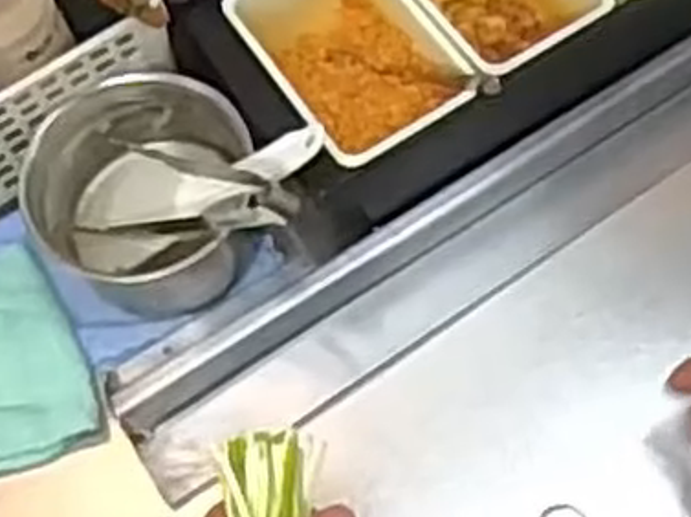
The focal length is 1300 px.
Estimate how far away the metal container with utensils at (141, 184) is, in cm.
69.2
